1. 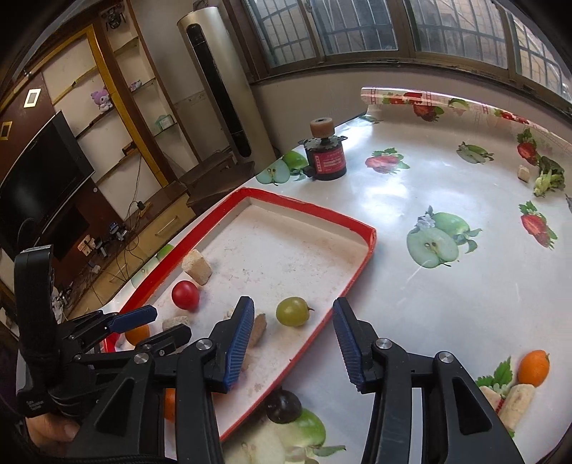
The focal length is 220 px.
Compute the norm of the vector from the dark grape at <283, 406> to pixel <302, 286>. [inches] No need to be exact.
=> They're about 4 inches apart.
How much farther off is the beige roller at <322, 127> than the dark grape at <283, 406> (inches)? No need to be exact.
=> The gap is 6 inches.
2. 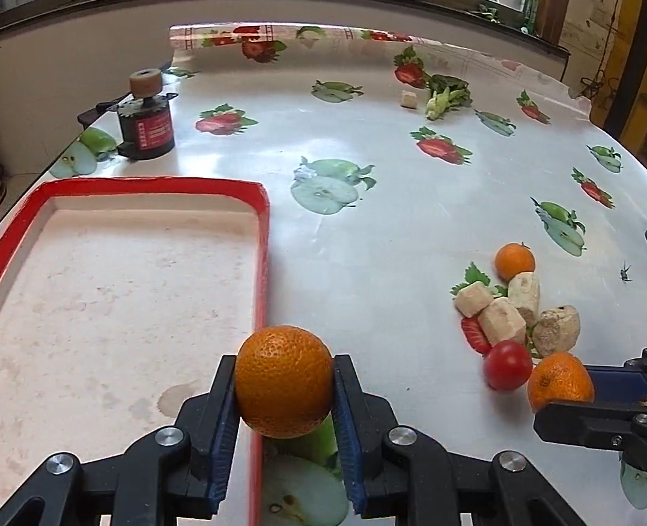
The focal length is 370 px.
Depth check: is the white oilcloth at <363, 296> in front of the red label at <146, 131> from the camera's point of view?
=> Yes
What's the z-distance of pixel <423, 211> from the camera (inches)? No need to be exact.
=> Maybe 13 inches.
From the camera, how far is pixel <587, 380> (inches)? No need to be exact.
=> Approximately 5 inches.
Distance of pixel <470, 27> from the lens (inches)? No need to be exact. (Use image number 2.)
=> 44 inches or so.
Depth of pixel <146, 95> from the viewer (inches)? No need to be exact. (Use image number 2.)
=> Roughly 12 inches.
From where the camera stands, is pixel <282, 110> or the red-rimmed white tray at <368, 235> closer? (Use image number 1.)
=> The red-rimmed white tray at <368, 235> sits closer.
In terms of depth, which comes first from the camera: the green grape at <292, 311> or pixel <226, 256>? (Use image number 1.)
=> It's the green grape at <292, 311>.
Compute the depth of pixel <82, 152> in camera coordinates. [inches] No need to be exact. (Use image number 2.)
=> Maybe 13 inches.
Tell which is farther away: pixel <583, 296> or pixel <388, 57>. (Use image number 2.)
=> Pixel <388, 57> is deeper.
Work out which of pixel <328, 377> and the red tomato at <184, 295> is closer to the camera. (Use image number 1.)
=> Pixel <328, 377> is nearer.
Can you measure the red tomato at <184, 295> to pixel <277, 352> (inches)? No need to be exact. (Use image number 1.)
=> Looks like 4 inches.
